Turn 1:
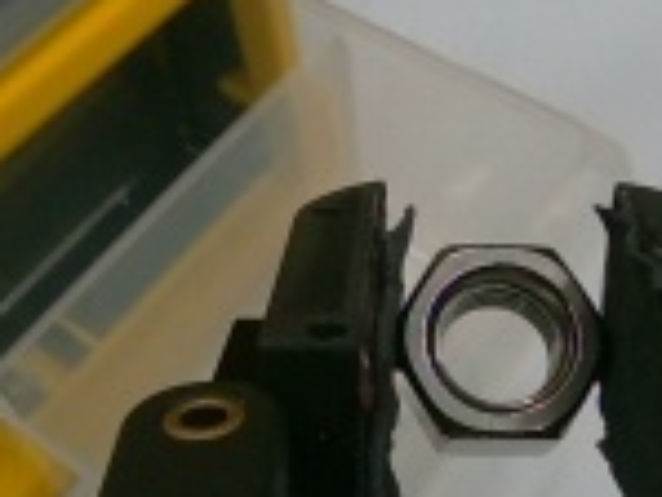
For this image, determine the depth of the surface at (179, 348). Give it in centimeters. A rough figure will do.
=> 25 cm.
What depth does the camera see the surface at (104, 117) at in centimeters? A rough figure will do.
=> 29 cm.
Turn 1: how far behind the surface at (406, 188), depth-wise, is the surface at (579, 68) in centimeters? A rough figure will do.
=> 9 cm.
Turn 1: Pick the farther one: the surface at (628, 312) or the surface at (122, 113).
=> The surface at (122, 113).
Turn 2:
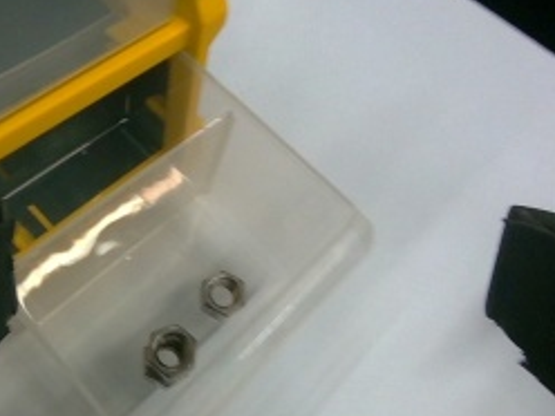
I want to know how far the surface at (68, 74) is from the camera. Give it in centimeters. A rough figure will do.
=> 16 cm.
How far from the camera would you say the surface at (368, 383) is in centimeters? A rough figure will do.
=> 27 cm.
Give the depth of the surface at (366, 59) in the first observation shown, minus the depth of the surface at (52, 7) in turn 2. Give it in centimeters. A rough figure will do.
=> 9 cm.
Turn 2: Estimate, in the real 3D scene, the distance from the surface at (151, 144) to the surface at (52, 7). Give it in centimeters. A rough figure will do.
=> 13 cm.
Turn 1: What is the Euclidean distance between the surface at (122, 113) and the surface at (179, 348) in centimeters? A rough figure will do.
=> 8 cm.
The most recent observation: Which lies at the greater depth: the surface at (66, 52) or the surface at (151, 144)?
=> The surface at (151, 144).
